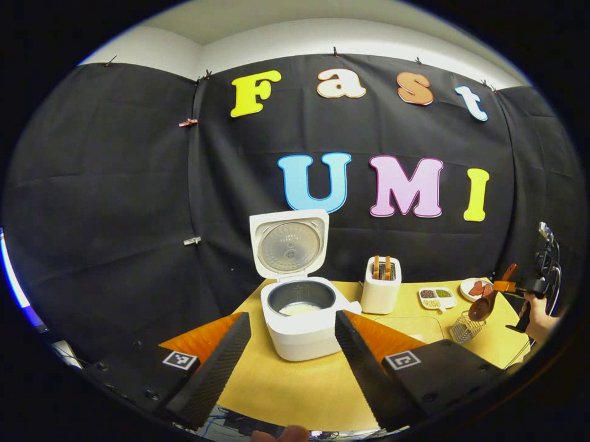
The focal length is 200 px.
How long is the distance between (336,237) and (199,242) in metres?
0.749

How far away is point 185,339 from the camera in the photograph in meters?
0.084

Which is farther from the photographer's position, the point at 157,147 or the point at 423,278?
the point at 423,278

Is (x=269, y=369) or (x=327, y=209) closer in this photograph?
(x=269, y=369)

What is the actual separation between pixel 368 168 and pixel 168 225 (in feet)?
3.280

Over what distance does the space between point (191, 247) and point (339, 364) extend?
0.954 metres

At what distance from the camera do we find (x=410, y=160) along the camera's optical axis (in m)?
0.735

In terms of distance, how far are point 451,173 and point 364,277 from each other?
73.2 centimetres

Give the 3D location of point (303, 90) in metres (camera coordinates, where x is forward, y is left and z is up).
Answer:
(0.783, -0.047, 0.745)

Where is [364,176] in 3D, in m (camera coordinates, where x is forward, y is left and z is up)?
(0.815, -0.310, 0.225)

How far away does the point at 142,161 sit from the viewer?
662 mm

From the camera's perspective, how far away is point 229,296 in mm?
1103

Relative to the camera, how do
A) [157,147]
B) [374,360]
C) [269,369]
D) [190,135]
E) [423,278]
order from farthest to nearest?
[190,135] → [423,278] → [157,147] → [269,369] → [374,360]

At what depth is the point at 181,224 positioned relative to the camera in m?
0.918

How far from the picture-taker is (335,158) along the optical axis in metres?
0.828

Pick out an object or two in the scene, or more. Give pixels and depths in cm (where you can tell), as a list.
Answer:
- wire chopstick holder (466, 326)
- white toaster (380, 285): 56.8 cm
- wooden spoon (484, 306)
- small divided tray (437, 298): 59.3 cm
- wooden desk (295, 387)
- rice cooker (304, 319): 41.0 cm

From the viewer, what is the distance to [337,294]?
0.533m

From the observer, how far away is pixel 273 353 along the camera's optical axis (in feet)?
1.481
